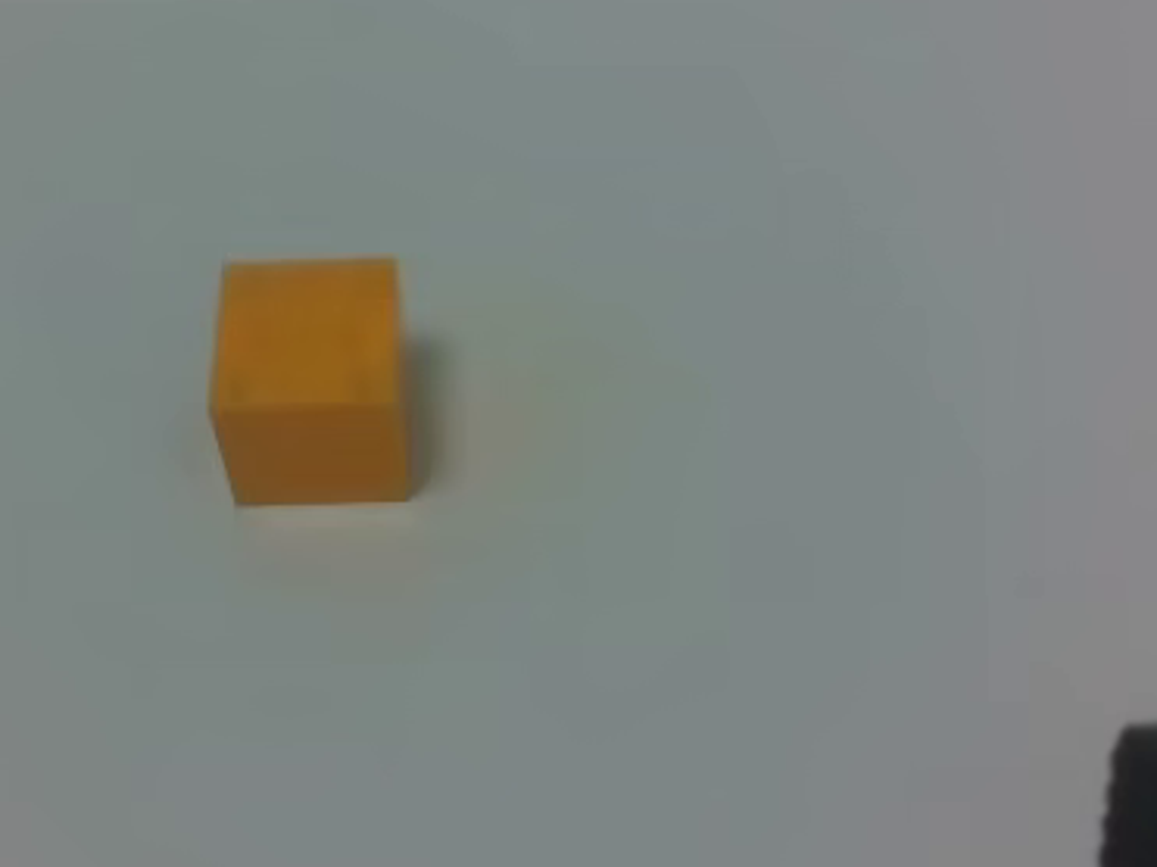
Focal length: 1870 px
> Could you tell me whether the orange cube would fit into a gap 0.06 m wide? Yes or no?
Yes
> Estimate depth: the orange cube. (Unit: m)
0.404 m
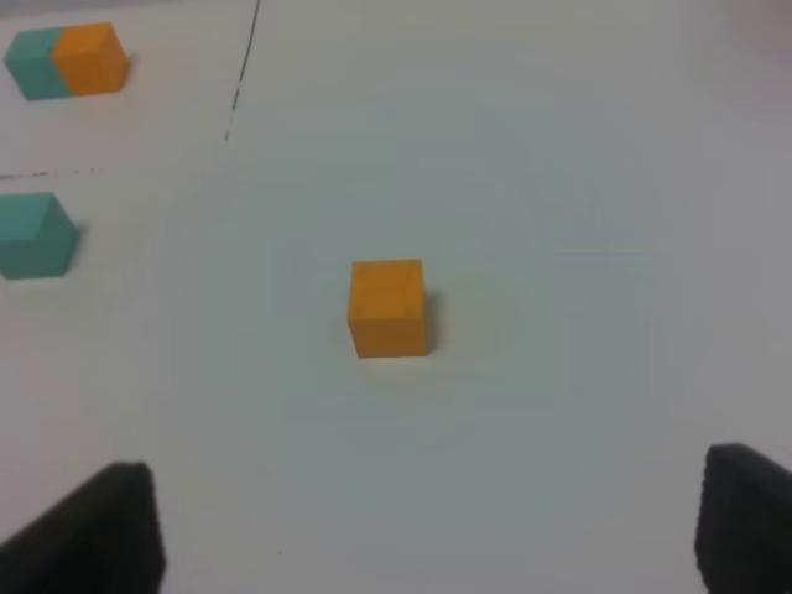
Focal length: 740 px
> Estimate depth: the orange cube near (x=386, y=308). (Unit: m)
0.404 m
